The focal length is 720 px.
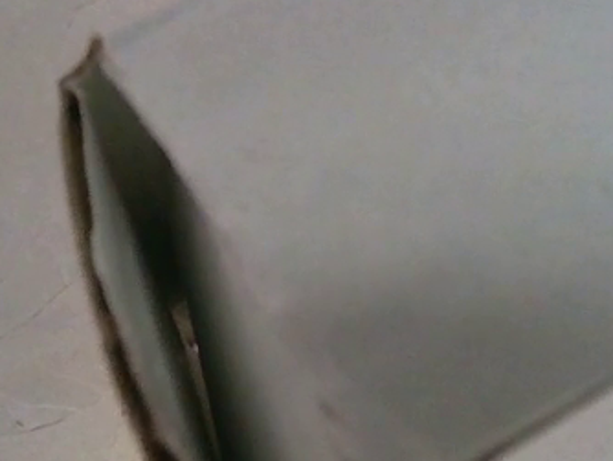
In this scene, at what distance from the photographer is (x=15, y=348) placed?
0.546 feet

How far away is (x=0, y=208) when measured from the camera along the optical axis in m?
0.17

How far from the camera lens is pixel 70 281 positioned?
16.9 cm

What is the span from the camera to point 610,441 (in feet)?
0.60

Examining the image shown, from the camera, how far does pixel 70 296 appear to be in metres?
0.17

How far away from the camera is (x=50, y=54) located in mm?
172

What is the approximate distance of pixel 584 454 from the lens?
0.18 m
